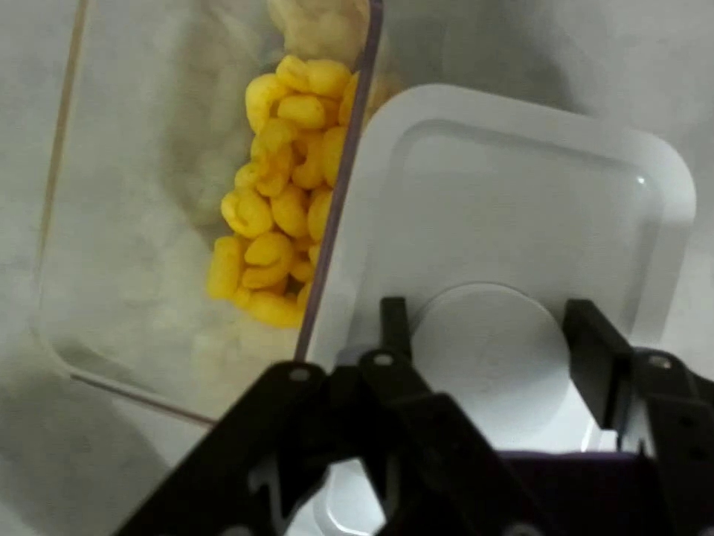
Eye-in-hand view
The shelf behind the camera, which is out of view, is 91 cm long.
Find the depth of the lid seen at (509,193). In cm, please. Answer: 16.9 cm.
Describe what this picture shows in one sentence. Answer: A black gripper is positioned around the round button of a white lid, beside a clear container holding yellow curled pieces.
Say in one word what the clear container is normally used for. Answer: Storage
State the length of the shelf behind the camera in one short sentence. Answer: The shelf is 91 cm long.
